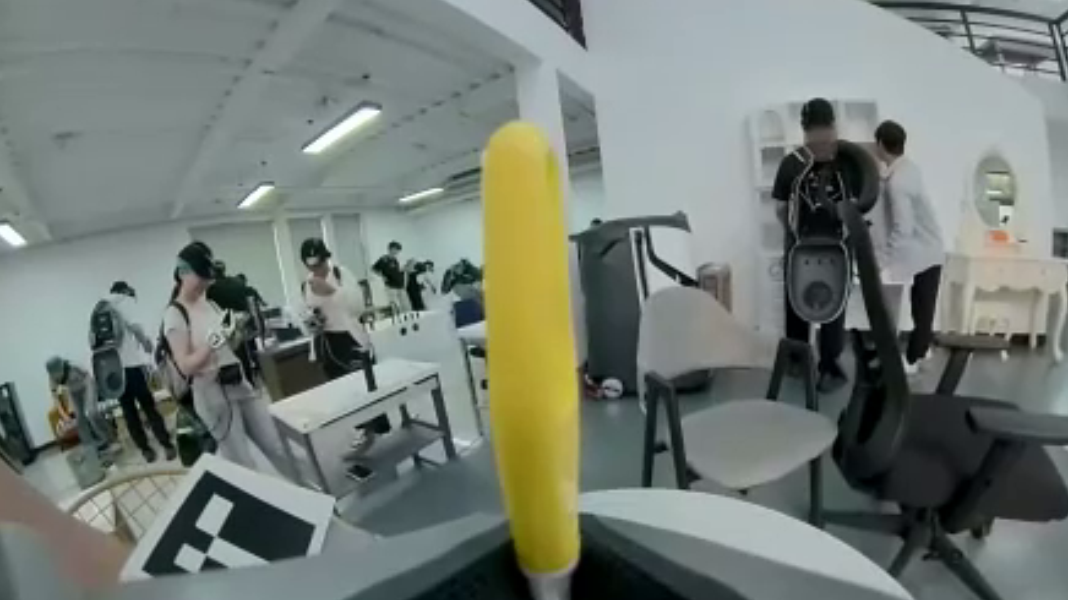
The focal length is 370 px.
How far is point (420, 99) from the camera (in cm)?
302.3
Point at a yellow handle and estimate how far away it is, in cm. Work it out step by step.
Location: (532, 383)
Opposite edges: (487, 349), (570, 346)
Size in the image = sqrt((570 - 487)^2 + (349 - 346)^2) = 83 px
Real size: about 1.8 cm
Distance = focal length * real size / size in the image = 370 * 1.8 / 83 = 8.0 cm
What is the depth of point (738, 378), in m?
2.24
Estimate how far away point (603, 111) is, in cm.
295.2
